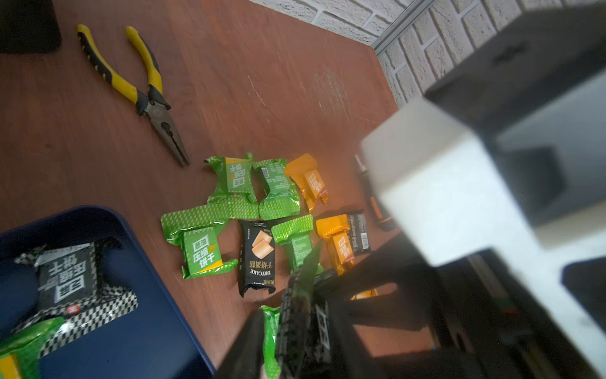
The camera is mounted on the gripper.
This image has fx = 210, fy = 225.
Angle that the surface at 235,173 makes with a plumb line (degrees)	84
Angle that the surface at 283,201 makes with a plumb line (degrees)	83
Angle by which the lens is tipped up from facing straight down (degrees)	40
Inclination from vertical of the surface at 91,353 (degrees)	88
